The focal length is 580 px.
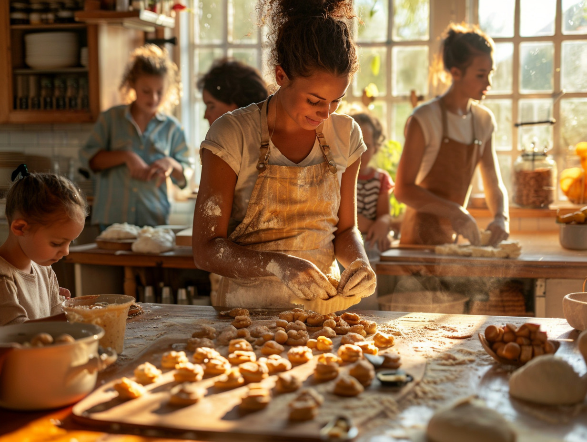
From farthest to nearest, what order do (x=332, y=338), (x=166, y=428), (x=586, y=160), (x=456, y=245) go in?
(x=586, y=160), (x=456, y=245), (x=332, y=338), (x=166, y=428)

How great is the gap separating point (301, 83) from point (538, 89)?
3.01 meters

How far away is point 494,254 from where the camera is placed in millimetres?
2744

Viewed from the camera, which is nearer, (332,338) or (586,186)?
(332,338)

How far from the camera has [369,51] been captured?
14.2 ft

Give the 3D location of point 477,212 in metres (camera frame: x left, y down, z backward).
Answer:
(-1.29, -0.06, -4.08)

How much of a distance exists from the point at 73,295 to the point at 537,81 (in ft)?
11.4

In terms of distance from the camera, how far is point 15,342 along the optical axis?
1154mm

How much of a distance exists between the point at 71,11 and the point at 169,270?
2229mm

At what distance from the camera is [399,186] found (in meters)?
3.13

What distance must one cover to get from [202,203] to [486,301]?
1601 mm

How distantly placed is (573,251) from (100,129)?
300 cm

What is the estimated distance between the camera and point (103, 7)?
13.5ft

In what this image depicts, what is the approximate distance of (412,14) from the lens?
13.9 feet

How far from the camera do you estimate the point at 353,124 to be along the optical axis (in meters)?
2.00

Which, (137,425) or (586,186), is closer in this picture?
(137,425)

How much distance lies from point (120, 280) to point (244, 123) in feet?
6.73

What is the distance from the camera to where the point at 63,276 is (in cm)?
366

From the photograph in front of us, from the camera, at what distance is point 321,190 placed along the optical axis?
189cm

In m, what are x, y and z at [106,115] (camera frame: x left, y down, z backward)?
(1.26, -0.71, -3.93)

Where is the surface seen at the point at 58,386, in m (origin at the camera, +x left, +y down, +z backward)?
(0.43, 0.30, -1.07)

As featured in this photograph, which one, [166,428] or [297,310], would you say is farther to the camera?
[297,310]

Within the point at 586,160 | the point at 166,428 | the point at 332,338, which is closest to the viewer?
the point at 166,428
